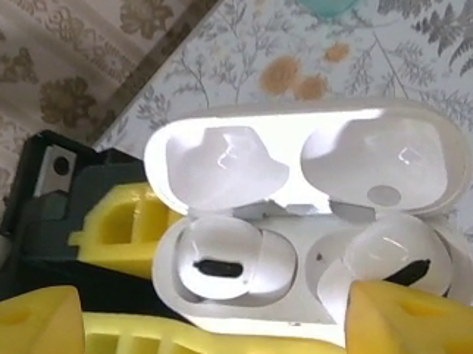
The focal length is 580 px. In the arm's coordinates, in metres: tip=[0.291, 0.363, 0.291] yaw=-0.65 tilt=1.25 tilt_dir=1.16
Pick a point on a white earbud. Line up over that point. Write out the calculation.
White earbud: pixel (228, 259)
Going straight down, the gripper lands at: (285, 348)
Offset right in the picture ≈ 0.001 m
Offset up in the picture ≈ 0.011 m
Picture right, in the arm's axes = (cos(yaw), sin(yaw)) = (cos(-0.65), sin(-0.65)) = (0.796, -0.605)
Picture up, in the arm's axes = (-sin(yaw), cos(yaw)) = (0.605, 0.796)
Move = offset right × picture right + offset up × picture up = 0.001 × (0.796, -0.605) + 0.011 × (0.605, 0.796) = (0.007, 0.008) m
Target = tip + move = (0.291, 0.363) + (0.007, 0.008) = (0.298, 0.371) m
Distance to move = √(0.007² + 0.008²) = 0.011 m
Lined up already (within 0.02 m)? 0.011 < 0.02, so yes
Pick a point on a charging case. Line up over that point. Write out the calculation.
Charging case: pixel (310, 174)
Going straight down, the gripper lands at: (285, 348)
Offset right in the picture ≈ 0.017 m
Offset up in the picture ≈ 0.023 m
Picture right, in the arm's axes = (cos(yaw), sin(yaw)) = (cos(-0.65), sin(-0.65)) = (0.796, -0.605)
Picture up, in the arm's axes = (-sin(yaw), cos(yaw)) = (0.605, 0.796)
Move = offset right × picture right + offset up × picture up = 0.017 × (0.796, -0.605) + 0.023 × (0.605, 0.796) = (0.027, 0.008) m
Target = tip + move = (0.291, 0.363) + (0.027, 0.008) = (0.318, 0.371) m
Distance to move = √(0.027² + 0.008²) = 0.028 m
Lined up already (within 0.02 m)? 0.028 ≥ 0.02, so no
